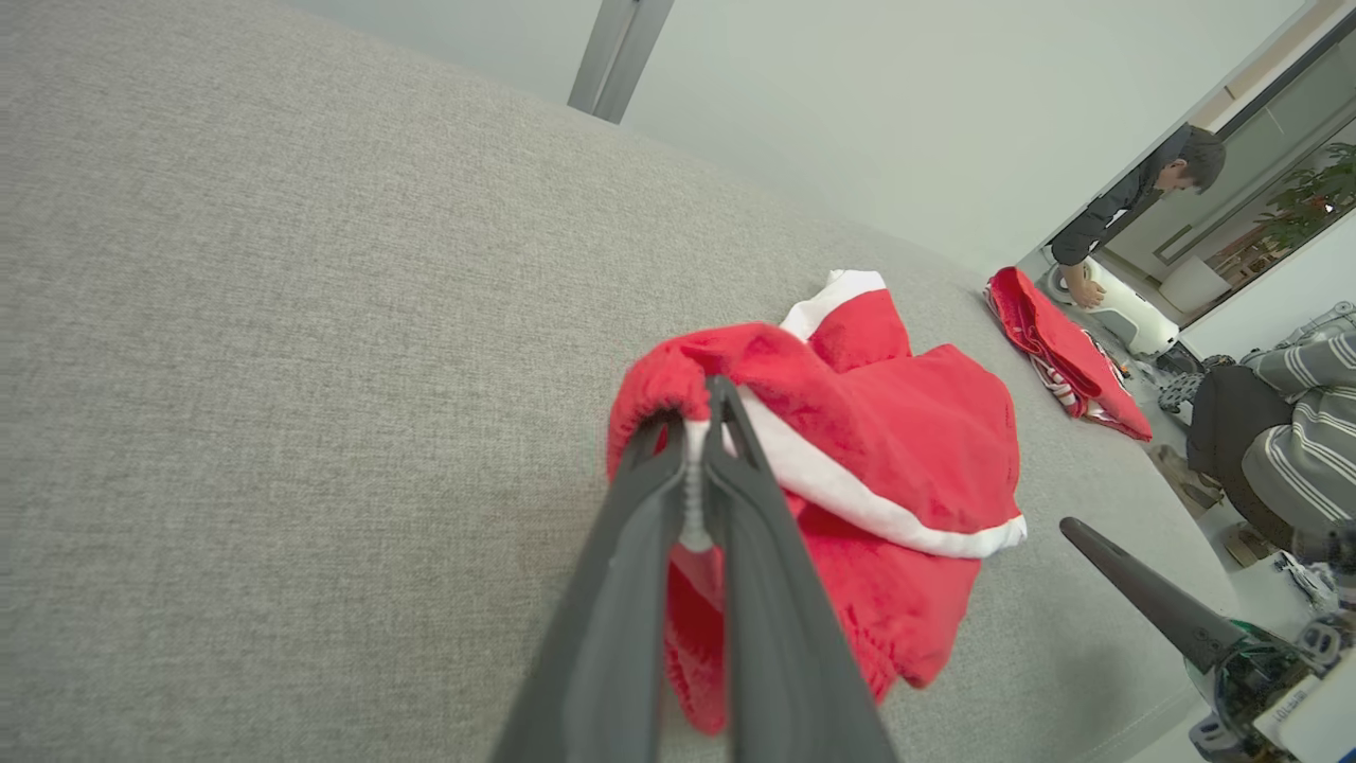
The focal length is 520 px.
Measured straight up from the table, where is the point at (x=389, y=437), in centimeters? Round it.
0 cm
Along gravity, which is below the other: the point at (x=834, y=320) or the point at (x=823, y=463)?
The point at (x=834, y=320)
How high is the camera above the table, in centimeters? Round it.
18 cm
